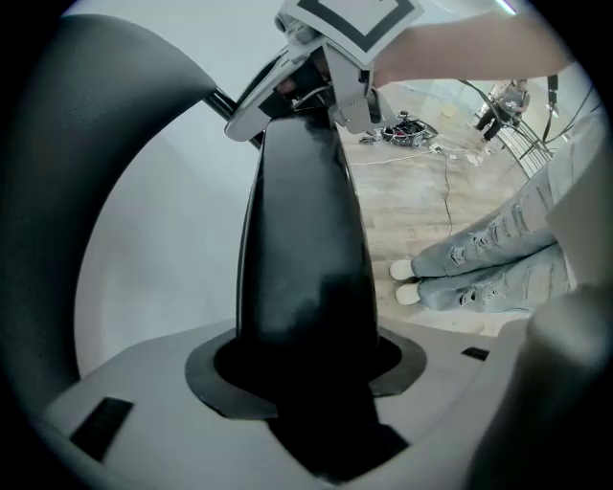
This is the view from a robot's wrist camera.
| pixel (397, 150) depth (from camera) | 42.3in |
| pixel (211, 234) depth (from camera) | 9.7in |
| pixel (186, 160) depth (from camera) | 7.1in |
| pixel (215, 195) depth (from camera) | 10.1in |
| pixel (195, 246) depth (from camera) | 8.3in |
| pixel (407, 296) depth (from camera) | 24.7in |
